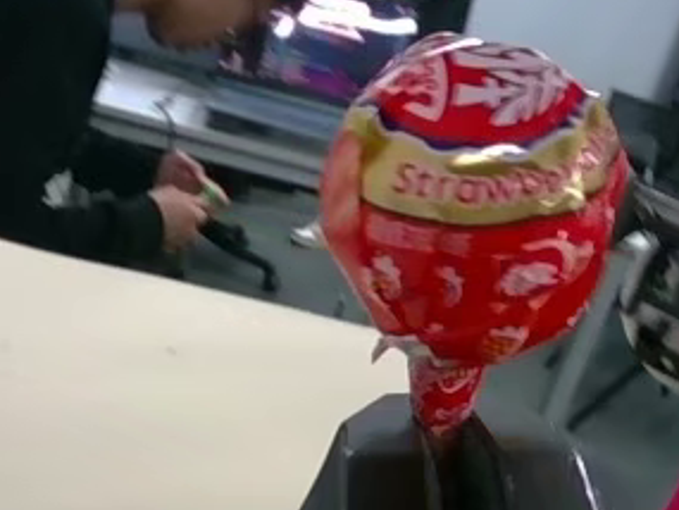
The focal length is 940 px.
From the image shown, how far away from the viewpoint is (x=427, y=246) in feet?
0.259

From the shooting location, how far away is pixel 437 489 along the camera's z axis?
0.252ft

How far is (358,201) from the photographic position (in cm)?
8.2

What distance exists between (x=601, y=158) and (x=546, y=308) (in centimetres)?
1.4

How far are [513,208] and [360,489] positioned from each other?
0.086ft

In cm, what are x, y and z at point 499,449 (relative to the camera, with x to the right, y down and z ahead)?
(1.4, 1.7, 8.2)

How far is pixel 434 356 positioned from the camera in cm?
8.3

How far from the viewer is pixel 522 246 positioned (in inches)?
3.07

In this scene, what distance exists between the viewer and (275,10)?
1.180m

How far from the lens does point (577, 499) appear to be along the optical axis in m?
0.075

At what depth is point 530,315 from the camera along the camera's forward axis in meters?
0.080

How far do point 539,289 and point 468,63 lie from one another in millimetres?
22

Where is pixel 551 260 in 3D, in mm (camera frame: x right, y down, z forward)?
(18, 1, 78)

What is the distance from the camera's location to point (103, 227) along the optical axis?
1.044 metres

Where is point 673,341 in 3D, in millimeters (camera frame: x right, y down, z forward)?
(107, 28, 299)
